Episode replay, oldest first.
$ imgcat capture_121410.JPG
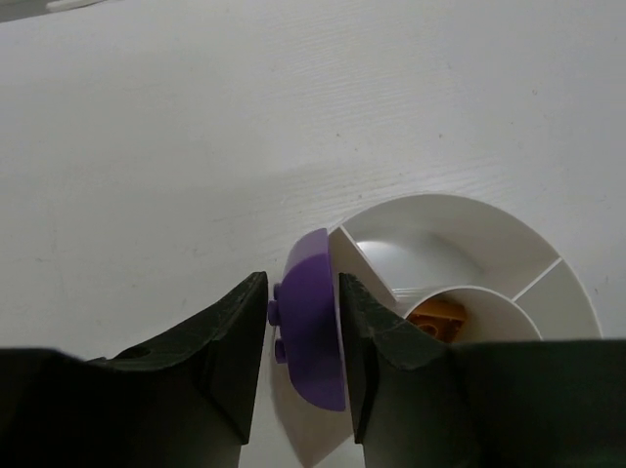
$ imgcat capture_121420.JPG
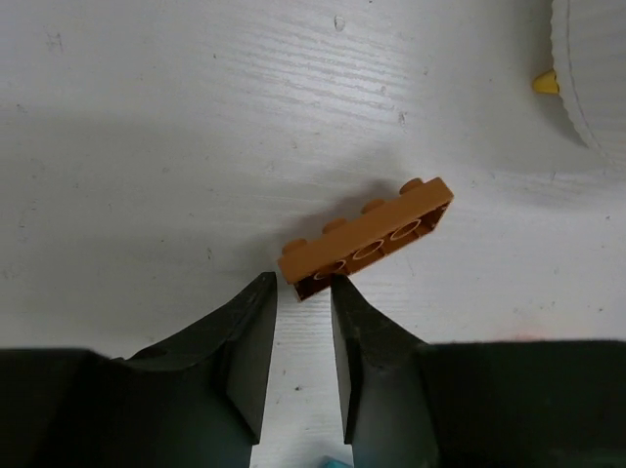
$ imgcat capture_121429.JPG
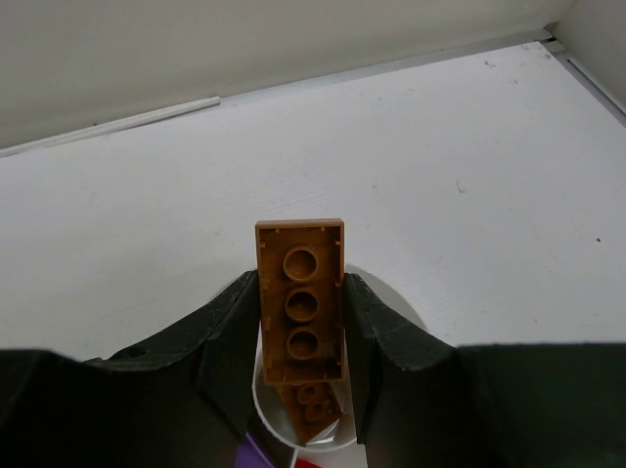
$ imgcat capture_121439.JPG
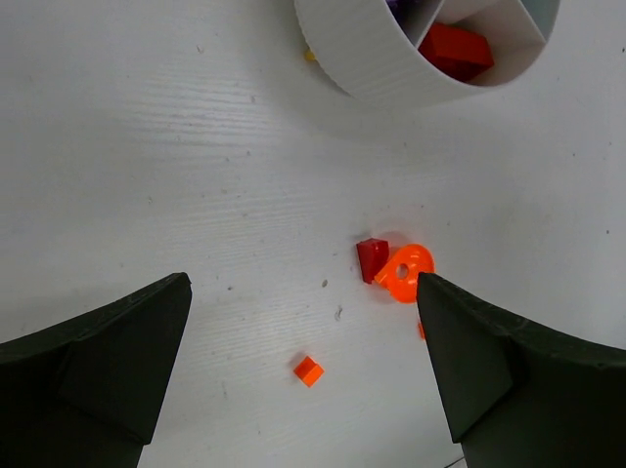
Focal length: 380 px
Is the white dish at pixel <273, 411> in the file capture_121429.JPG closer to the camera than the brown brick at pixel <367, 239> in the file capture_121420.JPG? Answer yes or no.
no

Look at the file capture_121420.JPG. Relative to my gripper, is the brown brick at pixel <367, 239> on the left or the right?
right

